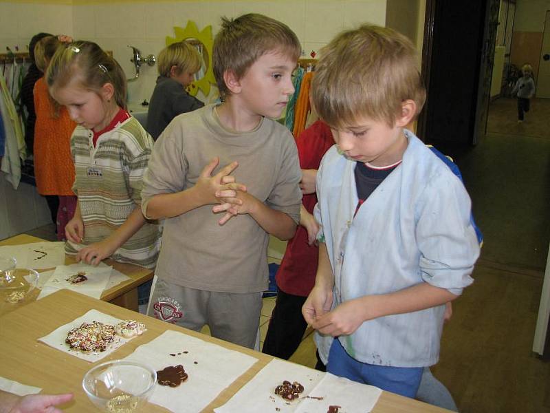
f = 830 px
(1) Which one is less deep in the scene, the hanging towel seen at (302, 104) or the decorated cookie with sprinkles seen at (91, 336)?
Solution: The decorated cookie with sprinkles.
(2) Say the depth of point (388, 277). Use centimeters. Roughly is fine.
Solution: 143 cm.
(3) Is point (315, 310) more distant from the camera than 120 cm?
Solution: Yes.
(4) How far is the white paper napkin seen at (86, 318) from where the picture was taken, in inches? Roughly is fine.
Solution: 60 in.
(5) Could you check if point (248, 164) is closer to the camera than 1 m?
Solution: No.
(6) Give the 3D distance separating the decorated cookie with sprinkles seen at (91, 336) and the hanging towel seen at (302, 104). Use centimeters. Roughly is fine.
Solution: 153 cm.
